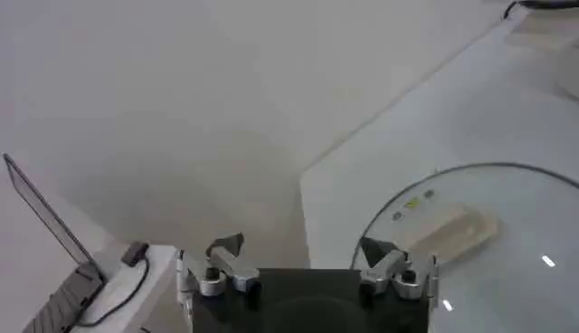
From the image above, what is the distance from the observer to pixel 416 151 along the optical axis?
0.519 metres

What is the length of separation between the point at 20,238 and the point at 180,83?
660mm

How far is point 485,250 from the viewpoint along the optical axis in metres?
0.323

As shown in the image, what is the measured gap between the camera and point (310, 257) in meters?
0.529

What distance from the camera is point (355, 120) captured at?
0.711 meters

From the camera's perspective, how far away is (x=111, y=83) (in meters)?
0.655

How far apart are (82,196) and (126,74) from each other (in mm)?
384

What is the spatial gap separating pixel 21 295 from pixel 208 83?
3.128 feet

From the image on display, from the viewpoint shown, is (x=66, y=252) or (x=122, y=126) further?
(x=66, y=252)

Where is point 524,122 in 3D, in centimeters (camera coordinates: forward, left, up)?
(40.5, -32.4, 6.1)

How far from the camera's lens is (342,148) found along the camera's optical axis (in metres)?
0.715

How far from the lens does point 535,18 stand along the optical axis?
31.0cm

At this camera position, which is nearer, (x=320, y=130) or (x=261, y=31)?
(x=261, y=31)

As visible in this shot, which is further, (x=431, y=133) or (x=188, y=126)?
(x=188, y=126)

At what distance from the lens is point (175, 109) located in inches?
27.10

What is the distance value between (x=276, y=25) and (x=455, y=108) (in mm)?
377

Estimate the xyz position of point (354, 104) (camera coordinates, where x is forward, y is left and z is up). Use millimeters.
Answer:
(692, -155, 145)

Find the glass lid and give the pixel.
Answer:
[516, 271]
